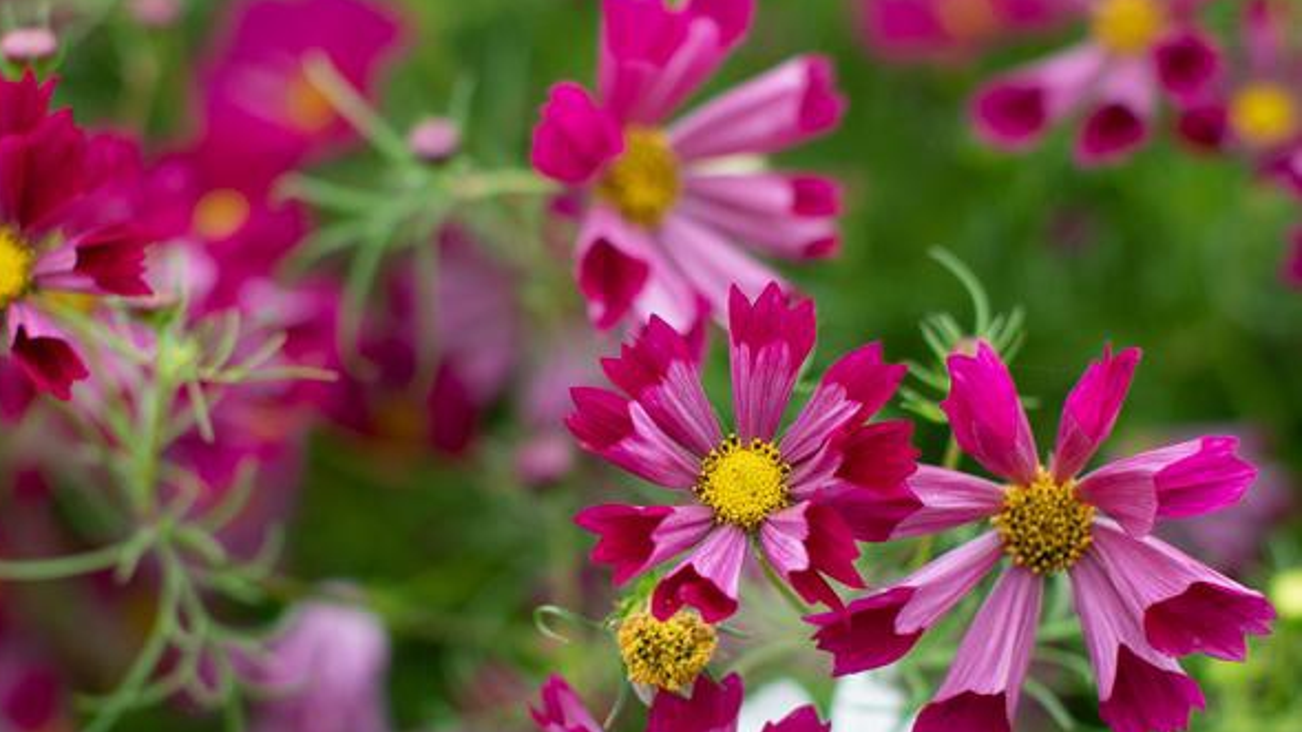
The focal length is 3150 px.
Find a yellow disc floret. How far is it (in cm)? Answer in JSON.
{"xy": [1044, 525], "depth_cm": 47.6}
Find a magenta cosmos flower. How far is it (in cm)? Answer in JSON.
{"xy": [1051, 542], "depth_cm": 47.5}
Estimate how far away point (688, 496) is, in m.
0.478
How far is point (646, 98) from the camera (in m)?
0.544
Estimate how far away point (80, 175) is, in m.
0.495
